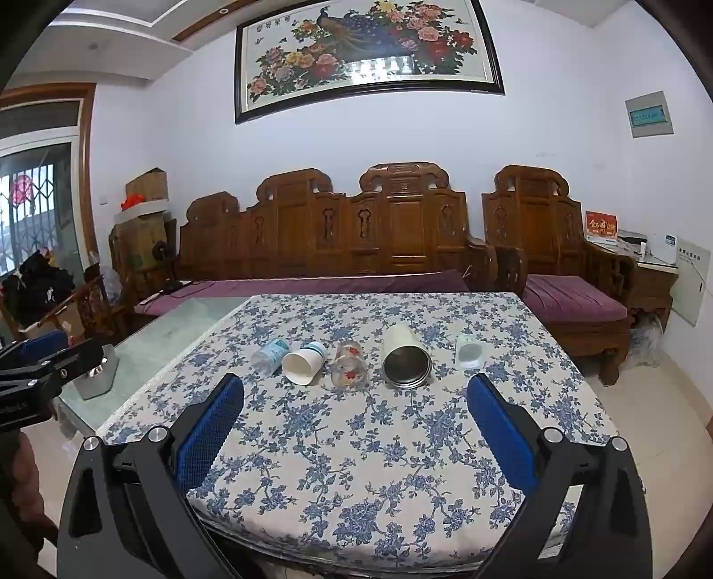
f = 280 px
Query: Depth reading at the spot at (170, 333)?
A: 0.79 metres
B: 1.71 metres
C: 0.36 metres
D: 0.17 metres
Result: A
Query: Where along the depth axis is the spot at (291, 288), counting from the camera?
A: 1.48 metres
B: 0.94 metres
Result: A
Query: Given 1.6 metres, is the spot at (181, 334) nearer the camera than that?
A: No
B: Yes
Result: B
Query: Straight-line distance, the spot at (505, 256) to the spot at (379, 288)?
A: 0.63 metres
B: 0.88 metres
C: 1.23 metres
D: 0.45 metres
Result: A
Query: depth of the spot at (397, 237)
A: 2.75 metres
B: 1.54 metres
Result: B
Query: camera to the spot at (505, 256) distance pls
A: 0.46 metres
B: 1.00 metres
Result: B
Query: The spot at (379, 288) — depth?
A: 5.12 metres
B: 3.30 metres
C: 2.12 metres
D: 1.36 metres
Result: D
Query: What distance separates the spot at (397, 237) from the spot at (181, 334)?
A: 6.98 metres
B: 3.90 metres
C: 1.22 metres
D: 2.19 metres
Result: C
